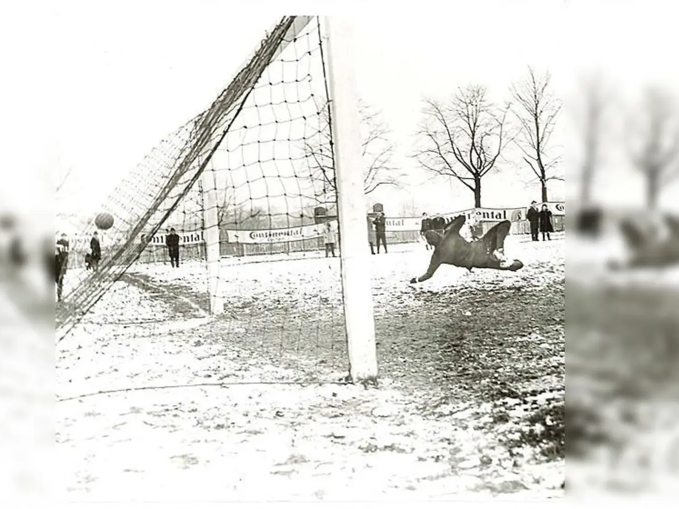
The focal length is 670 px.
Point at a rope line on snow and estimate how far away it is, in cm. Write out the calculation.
Pixel: (192, 386)
Edge pixels: (59, 400), (352, 383)
Size in pixels = √((352 − 59)² + (400 − 383)²) = 293 px
Physical size ≈ 199.5 cm
Depth = focal length × physical size ÷ size in pixels = 670 × 199.5 ÷ 293 = 456.2 cm
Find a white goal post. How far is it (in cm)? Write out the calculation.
Pixel: (350, 201)
Edge pixels: (336, 19), (364, 380)
Size in pixels = √((364 − 336)² + (380 − 19)²) = 362 px
Physical size ≈ 219.8 cm
Depth = focal length × physical size ÷ size in pixels = 670 × 219.8 ÷ 362 = 406.8 cm
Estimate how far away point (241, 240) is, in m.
6.080
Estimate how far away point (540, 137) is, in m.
5.708
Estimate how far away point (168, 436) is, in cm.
418.5
